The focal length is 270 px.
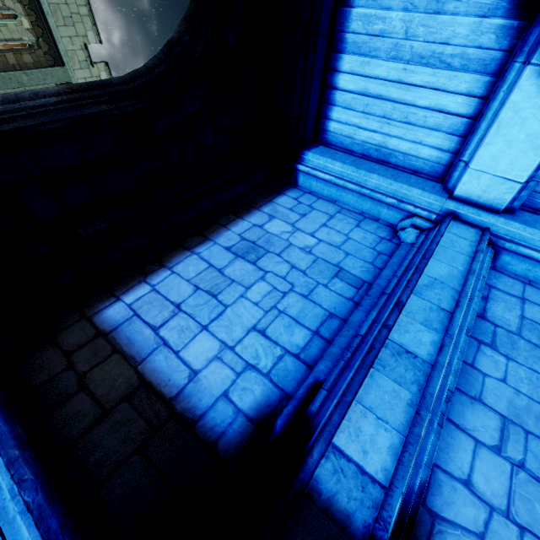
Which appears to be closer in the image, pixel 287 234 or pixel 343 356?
pixel 343 356

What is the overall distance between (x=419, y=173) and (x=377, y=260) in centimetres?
183

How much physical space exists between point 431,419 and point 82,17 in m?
19.7

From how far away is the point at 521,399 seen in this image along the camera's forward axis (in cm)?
238

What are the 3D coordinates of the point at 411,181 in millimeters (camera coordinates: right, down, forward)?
(2124, -1325, 4059)

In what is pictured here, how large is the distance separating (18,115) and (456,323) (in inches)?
167

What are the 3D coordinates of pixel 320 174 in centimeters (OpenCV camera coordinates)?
(84, -160, 451)

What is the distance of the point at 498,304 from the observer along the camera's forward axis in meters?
3.15

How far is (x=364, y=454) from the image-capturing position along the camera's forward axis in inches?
67.9

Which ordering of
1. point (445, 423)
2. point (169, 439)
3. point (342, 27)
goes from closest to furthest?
point (169, 439)
point (445, 423)
point (342, 27)

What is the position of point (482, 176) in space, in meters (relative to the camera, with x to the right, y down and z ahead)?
(2.68, -1.18, 3.40)

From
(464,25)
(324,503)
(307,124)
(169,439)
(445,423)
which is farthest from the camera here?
(307,124)

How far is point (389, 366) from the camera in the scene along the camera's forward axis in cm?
215

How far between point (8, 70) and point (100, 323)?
16.4 meters

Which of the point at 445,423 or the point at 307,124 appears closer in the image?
the point at 445,423

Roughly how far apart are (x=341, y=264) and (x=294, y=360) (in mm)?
1500

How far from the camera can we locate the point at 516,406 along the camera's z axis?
92.3 inches

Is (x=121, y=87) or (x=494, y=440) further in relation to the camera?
(x=121, y=87)

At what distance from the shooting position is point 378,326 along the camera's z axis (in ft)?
8.13

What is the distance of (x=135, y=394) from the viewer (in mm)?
2266

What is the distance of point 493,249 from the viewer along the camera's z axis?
11.6 ft

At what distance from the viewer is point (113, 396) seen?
2.25 m

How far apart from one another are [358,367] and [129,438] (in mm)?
1832
